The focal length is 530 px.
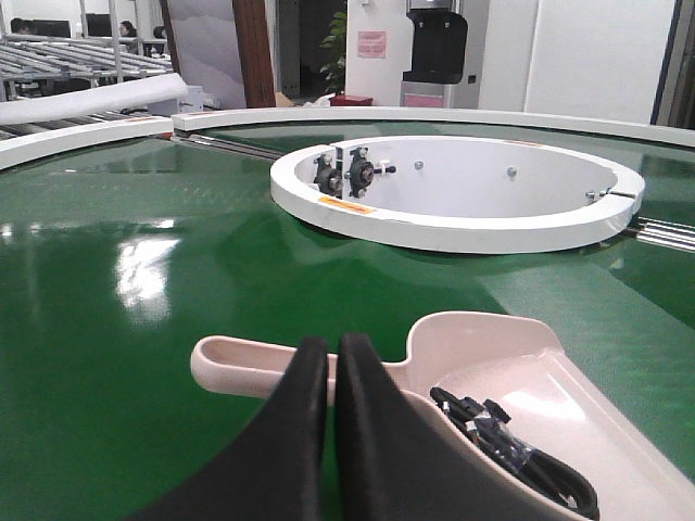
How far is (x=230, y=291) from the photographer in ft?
1.809

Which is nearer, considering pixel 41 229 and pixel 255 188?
pixel 41 229

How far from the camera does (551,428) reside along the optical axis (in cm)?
36.3

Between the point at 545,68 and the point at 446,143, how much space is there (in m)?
2.558

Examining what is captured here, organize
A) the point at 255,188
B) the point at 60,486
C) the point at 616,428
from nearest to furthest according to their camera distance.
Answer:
the point at 60,486 < the point at 616,428 < the point at 255,188

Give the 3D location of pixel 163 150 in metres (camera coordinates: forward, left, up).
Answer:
(1.205, 0.380, 0.198)

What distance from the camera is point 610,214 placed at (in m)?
0.688

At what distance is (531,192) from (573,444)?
0.820 metres

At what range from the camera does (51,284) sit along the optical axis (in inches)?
21.97

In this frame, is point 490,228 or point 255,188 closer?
point 490,228

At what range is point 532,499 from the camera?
23.7 centimetres

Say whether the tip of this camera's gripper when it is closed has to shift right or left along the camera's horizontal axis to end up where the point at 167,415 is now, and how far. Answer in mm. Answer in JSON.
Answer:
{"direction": "left", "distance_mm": 113}

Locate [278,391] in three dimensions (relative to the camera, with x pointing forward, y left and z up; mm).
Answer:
(89, 9, -25)

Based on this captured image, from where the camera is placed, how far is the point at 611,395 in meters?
0.396

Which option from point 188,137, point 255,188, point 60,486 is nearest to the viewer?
point 60,486

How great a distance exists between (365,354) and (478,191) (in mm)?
1107

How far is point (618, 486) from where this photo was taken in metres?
0.318

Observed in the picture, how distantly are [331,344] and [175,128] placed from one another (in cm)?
110.7

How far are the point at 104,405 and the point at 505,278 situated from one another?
407mm

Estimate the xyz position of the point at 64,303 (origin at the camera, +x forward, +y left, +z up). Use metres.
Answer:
(0.519, 0.258, -0.062)

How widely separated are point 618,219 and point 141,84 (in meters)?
1.591

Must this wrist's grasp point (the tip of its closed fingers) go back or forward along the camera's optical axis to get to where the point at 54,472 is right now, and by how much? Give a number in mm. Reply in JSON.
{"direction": "forward", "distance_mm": 200}

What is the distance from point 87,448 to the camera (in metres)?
0.339

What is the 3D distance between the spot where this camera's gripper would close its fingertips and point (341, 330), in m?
0.364

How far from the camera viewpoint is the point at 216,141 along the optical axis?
51.57 inches

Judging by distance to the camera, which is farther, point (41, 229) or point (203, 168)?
point (203, 168)

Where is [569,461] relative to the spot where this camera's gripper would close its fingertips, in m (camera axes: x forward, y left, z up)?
(0.216, -0.147, -0.109)
